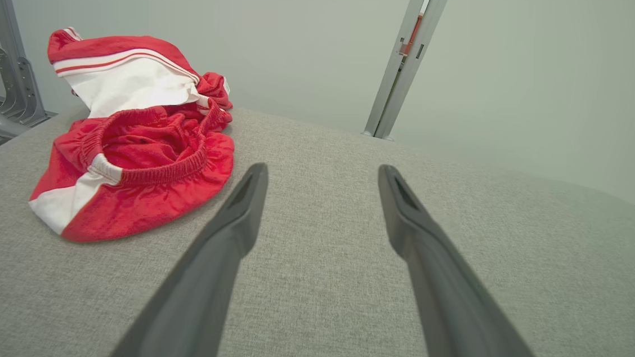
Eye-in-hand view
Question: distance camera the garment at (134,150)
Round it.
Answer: Close to 0.24 m.

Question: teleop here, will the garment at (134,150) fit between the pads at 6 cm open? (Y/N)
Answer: N

